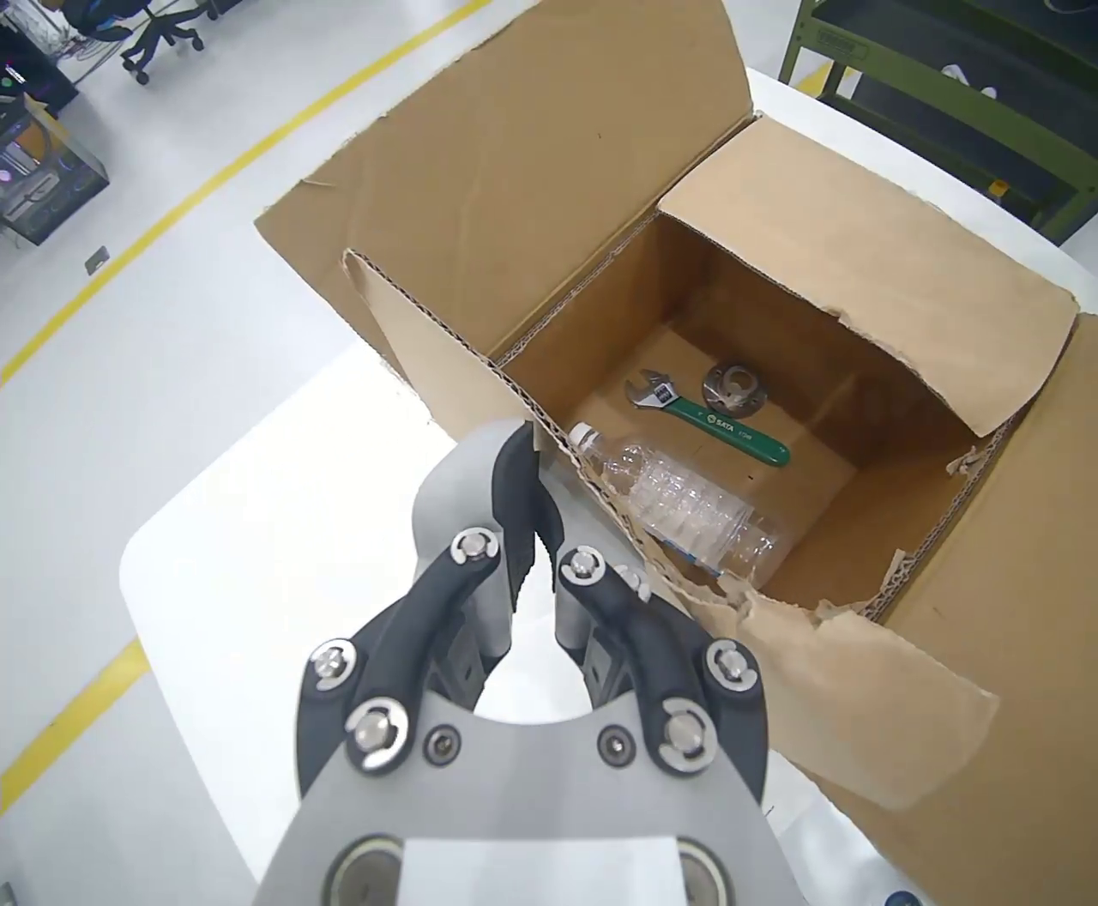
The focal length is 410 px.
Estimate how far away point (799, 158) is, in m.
0.251
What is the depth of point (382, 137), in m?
0.179
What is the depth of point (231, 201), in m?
1.537
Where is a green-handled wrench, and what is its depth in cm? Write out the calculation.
Location: (657, 395)
Edges: (643, 387), (789, 451)
Apparent size = √((789 − 643)² + (451 − 387)²) = 159 px
Physical size ≈ 13.7 cm
Distance = focal length × physical size ÷ apparent size = 410 × 13.7 ÷ 159 = 35.3 cm
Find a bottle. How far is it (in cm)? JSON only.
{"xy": [696, 517], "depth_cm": 31.7}
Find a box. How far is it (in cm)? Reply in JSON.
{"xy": [585, 206], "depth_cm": 23.8}
